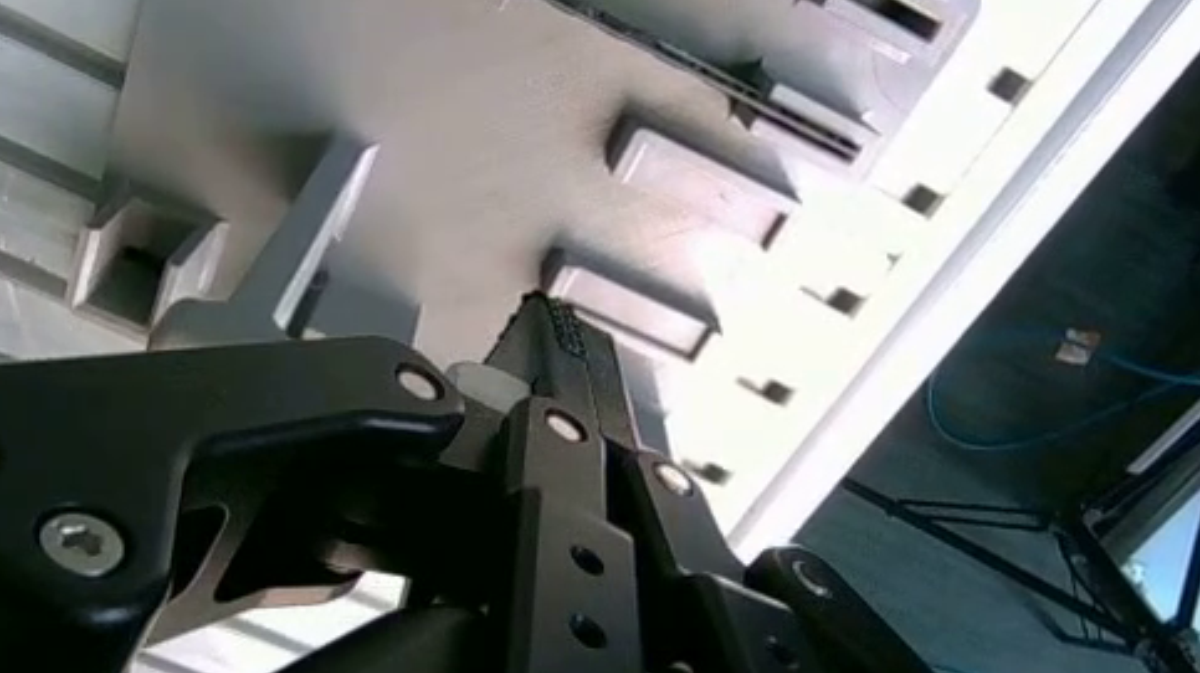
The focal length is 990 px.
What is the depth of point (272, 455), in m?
0.098
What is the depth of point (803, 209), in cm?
30.6
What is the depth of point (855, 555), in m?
1.434
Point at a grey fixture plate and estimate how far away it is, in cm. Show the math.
Pixel: (294, 31)
Edges: (122, 96), (918, 96)
Span in pixels = 918 - 122 = 796 px
Physical span: about 23.8 cm
Depth = focal length * physical span / span in pixels = 990 * 23.8 / 796 = 29.6 cm
